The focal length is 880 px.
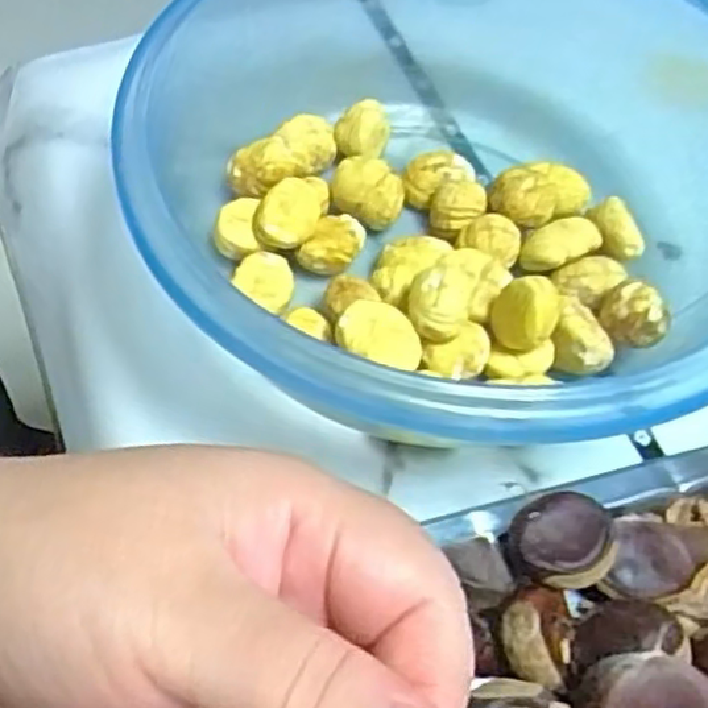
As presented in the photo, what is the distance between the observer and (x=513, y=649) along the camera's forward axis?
0.26 meters

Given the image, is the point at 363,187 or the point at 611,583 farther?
the point at 363,187

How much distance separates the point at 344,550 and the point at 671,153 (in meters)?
0.25

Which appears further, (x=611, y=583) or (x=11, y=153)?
(x=11, y=153)

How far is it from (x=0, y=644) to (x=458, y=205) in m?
0.25

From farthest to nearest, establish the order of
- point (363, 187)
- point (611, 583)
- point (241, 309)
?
point (363, 187) → point (611, 583) → point (241, 309)

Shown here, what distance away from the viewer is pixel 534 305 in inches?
12.06

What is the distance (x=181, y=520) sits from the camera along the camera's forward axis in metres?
0.17

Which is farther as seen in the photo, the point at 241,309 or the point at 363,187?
the point at 363,187

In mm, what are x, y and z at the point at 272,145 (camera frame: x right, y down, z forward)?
(-34, -81, 347)

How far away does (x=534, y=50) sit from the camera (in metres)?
0.39

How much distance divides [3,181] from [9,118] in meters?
0.04

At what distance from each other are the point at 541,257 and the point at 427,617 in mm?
192

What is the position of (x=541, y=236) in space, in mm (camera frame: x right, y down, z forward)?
(65, -42, 343)

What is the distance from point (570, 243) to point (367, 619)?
0.20 m

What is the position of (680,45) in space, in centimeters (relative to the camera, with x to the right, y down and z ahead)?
(11.4, -11.1, 35.0)

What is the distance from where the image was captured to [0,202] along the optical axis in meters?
0.38

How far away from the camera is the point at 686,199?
0.35m

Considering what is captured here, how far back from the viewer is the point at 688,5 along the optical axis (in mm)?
342

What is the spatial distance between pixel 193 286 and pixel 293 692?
12.8 centimetres

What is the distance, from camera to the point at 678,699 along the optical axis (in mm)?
243

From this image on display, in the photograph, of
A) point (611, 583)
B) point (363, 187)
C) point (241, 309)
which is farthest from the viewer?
point (363, 187)

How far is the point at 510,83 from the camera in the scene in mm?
403
